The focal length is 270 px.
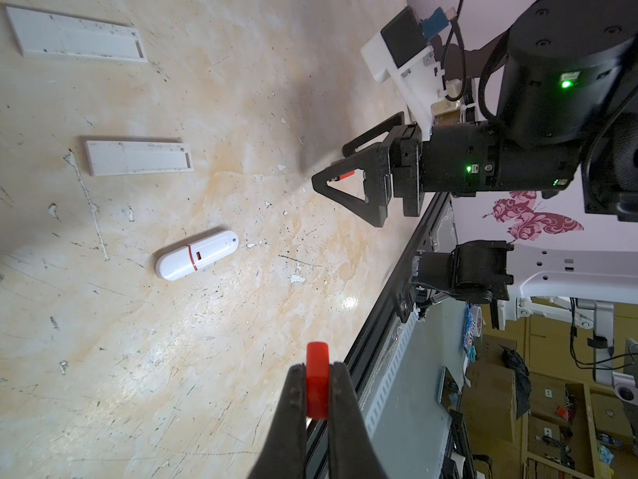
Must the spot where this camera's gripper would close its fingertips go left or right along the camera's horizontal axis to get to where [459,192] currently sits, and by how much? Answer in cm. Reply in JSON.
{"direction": "right", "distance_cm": 13.0}

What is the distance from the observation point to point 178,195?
0.180 meters

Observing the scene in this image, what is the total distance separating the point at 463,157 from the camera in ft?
0.735

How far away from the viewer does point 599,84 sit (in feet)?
0.514

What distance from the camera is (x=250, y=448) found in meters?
0.231

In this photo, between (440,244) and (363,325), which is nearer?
(363,325)

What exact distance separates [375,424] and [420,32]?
1.432ft

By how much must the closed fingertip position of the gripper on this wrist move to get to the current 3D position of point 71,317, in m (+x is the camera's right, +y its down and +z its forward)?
(-0.128, -0.009, 0.042)

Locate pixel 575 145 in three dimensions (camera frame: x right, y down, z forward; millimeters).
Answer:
(185, -64, 195)

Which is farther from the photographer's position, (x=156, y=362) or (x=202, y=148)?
(x=202, y=148)

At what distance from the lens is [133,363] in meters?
0.162

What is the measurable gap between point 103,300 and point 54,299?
0.021 m

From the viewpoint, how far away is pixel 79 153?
0.455ft

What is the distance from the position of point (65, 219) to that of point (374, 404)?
1.312 feet

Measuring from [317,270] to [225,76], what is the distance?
7.60 inches

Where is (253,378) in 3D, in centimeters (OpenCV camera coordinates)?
(-5.7, 11.1, 23.2)

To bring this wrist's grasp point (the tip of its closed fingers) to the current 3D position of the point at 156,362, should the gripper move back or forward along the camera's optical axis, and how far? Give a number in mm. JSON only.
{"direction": "forward", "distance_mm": 75}

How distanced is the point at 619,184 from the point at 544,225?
0.570m

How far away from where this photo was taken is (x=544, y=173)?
20.7 centimetres

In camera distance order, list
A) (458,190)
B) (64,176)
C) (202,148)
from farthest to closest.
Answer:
(458,190) → (202,148) → (64,176)

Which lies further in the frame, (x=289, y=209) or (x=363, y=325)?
(x=363, y=325)

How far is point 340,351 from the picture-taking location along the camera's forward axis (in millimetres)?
334

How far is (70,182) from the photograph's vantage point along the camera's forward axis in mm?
136

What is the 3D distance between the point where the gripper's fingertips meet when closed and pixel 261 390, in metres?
0.169

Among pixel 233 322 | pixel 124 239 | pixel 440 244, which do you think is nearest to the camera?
pixel 124 239

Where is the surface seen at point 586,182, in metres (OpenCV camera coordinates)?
(0.201, -0.040, 0.205)

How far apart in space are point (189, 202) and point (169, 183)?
0.017m
